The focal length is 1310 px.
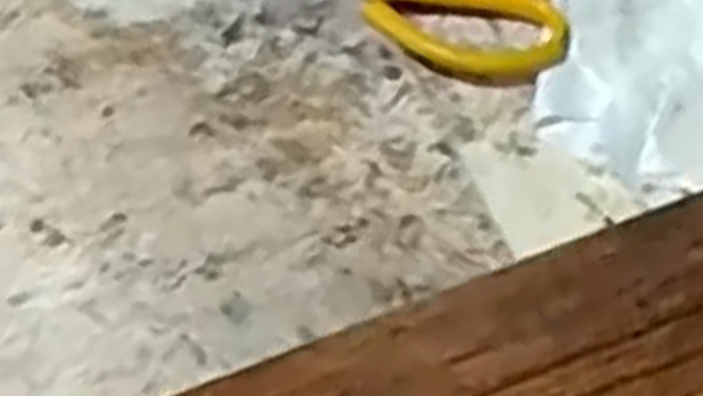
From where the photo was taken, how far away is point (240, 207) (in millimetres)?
534

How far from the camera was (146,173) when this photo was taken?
0.542 meters

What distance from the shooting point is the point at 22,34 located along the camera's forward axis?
583 millimetres

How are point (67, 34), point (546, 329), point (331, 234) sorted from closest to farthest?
point (546, 329) < point (331, 234) < point (67, 34)

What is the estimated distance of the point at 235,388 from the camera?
1.298 feet

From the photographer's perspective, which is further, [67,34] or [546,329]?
[67,34]

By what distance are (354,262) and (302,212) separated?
0.031m

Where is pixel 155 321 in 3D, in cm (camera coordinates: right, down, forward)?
(-7.5, 4.7, 50.6)

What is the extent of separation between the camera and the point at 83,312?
0.509 metres

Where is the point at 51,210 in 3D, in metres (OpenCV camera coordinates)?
(-0.120, 0.005, 0.531)

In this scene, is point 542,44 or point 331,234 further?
point 542,44

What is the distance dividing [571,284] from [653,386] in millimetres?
41

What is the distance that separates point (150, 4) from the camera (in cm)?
59.2

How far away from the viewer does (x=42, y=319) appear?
0.507 metres

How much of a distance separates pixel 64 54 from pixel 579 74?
0.752 ft

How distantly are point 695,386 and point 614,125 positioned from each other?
19.4 cm

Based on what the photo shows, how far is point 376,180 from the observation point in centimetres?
54.4

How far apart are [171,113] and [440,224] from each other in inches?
4.91

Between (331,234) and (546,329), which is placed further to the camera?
(331,234)

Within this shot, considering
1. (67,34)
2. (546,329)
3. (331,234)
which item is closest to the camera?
(546,329)

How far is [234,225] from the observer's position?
20.79 inches

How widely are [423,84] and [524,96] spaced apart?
0.046 m

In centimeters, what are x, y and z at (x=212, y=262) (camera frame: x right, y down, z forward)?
(-5.5, 2.5, 52.0)
